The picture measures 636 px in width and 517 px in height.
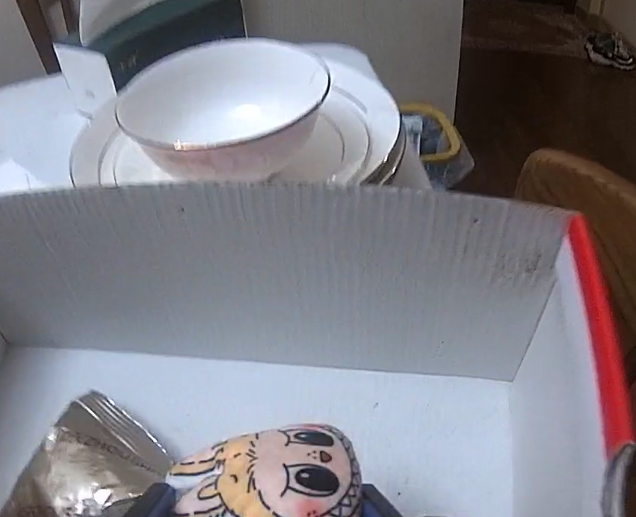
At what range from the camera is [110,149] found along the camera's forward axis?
0.341 meters

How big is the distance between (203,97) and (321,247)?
16.1 centimetres

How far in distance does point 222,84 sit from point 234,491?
25.9cm

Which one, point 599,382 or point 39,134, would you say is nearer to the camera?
point 599,382

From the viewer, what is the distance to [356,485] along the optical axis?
127 mm

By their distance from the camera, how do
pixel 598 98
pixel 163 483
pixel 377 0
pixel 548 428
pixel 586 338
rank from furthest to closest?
pixel 598 98 → pixel 377 0 → pixel 548 428 → pixel 586 338 → pixel 163 483

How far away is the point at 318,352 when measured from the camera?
25.7 cm

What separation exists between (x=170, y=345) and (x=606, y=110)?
2098 millimetres

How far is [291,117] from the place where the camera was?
0.302 metres

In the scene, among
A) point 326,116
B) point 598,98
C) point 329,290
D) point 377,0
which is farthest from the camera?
point 598,98

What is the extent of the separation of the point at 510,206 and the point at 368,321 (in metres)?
0.083

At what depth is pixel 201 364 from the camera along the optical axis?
26.9cm

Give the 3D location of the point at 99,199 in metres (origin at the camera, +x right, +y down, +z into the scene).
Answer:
(-0.083, -0.025, 0.204)

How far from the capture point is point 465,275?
21.0 centimetres

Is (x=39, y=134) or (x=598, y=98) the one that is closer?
(x=39, y=134)

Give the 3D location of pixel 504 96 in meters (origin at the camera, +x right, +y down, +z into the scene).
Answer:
(0.679, -0.614, 1.913)

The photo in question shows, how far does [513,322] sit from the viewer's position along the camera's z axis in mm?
224

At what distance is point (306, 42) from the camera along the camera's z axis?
1.188 m

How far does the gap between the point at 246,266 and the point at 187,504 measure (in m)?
0.113

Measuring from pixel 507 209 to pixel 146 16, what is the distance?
14.07 inches

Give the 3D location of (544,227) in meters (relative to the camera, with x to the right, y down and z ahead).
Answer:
(0.080, -0.014, 0.187)

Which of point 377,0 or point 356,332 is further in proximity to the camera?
point 377,0

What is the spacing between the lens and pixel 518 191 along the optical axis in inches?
15.75
